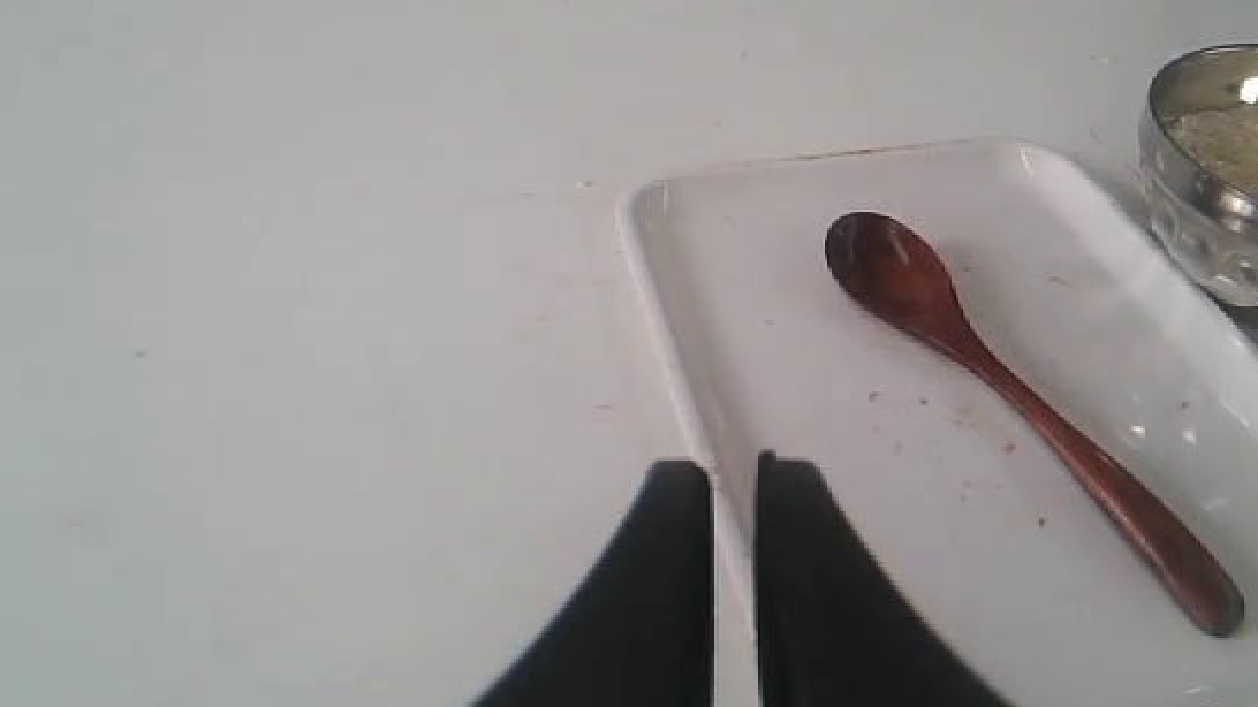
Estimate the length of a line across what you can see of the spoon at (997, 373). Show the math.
Actual span ≈ 19.6 cm
Edge pixels: (838, 221), (1243, 608)
Apparent span = sqrt((1243 - 838)^2 + (608 - 221)^2) = 560 px
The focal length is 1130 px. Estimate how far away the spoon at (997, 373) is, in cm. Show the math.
Distance = focal length * actual span / apparent span = 1130 * 19.6 / 560 = 39.5 cm
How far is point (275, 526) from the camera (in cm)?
35.5
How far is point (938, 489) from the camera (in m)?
0.38
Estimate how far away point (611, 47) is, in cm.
61.2
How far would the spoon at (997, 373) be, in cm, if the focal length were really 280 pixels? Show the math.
Distance = focal length * actual span / apparent span = 280 * 19.6 / 560 = 9.8 cm
